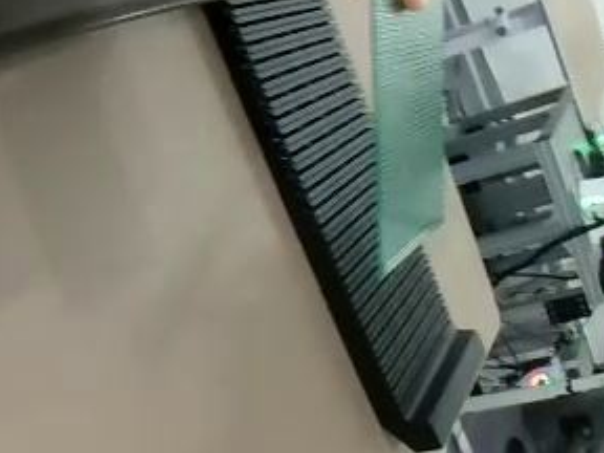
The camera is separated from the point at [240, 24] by 58.8 cm.
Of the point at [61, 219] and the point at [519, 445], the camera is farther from the point at [519, 445].
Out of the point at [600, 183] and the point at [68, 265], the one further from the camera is the point at [600, 183].
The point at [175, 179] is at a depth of 51.4 cm.
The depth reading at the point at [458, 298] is 87.4 cm.
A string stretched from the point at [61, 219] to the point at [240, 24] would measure 24.4 cm.
